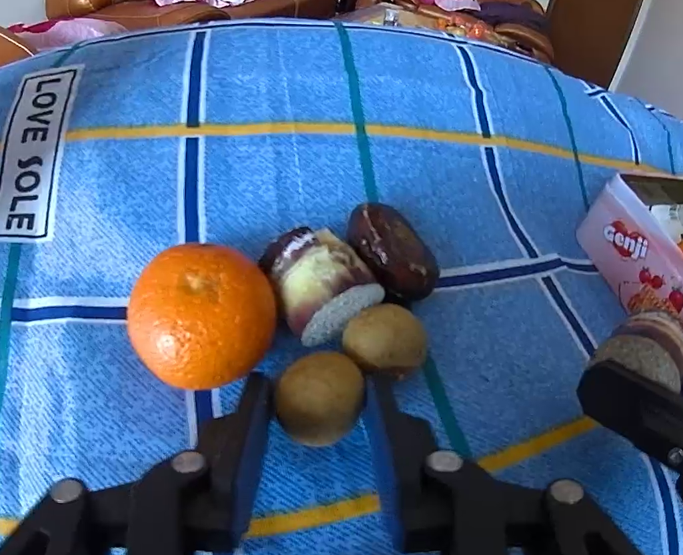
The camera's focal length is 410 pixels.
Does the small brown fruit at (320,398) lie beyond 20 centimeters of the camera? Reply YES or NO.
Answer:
NO
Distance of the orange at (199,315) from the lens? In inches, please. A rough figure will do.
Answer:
4 inches
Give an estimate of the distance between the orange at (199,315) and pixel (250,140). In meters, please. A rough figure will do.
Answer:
0.10 meters
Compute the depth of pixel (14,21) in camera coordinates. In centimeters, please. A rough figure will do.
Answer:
122 centimeters
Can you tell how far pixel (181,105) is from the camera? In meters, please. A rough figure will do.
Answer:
0.16 meters
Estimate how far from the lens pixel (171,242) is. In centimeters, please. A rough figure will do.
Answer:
15 centimeters
